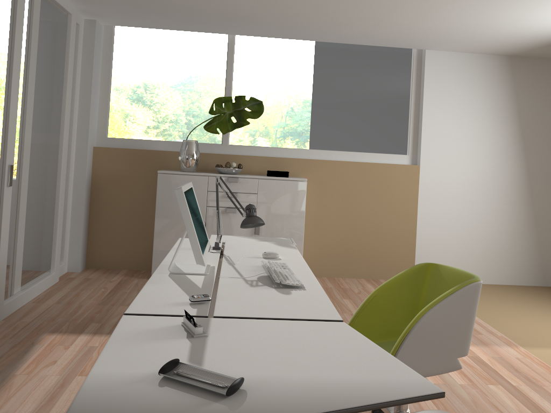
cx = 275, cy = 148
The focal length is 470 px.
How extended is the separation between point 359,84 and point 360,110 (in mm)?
298

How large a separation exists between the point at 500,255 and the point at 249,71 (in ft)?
11.7

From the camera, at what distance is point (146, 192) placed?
202 inches

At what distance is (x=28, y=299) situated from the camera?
3.86 m

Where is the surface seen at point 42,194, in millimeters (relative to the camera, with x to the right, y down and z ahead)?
(-1999, 403, 4059)

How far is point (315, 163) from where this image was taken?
5.28 m

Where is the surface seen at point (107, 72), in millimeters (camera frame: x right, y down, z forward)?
(-1846, -833, 5215)

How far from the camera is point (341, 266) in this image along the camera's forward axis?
528 centimetres

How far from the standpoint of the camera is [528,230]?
546 cm

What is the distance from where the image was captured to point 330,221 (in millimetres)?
5281

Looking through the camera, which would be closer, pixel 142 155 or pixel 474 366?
pixel 474 366

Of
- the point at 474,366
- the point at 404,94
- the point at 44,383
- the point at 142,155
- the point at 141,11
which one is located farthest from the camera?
the point at 404,94

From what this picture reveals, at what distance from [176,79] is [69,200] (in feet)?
5.59

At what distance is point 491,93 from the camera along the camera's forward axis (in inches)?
215

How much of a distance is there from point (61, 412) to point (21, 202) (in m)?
1.88

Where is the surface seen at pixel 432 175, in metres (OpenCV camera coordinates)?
(1.79, 0.31, 5.38)

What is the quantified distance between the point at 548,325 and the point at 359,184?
2185 mm

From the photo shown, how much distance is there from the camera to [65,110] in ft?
14.6

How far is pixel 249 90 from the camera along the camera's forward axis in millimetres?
5350

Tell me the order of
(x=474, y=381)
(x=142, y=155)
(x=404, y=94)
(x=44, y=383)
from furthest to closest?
1. (x=404, y=94)
2. (x=142, y=155)
3. (x=474, y=381)
4. (x=44, y=383)

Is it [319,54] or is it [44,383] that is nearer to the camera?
[44,383]

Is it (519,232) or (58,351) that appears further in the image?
(519,232)

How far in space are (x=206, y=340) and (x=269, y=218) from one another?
3.36 meters
